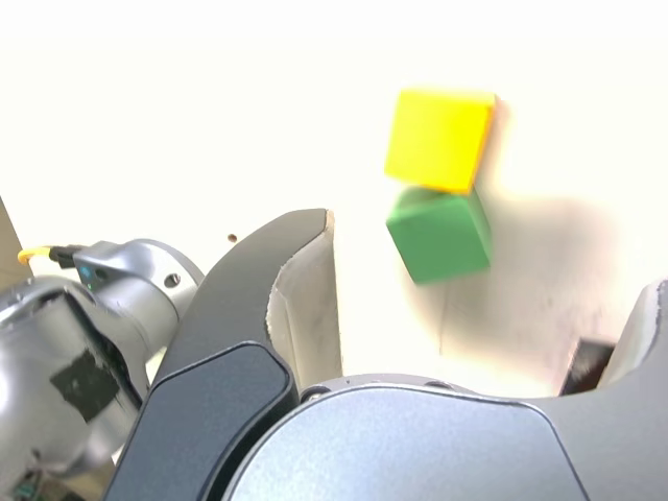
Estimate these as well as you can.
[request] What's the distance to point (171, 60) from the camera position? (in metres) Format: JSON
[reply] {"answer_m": 0.24}
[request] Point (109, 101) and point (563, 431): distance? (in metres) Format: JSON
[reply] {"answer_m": 0.31}
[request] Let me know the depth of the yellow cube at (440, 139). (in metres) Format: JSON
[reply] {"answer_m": 0.18}
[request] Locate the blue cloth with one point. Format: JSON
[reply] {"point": null}
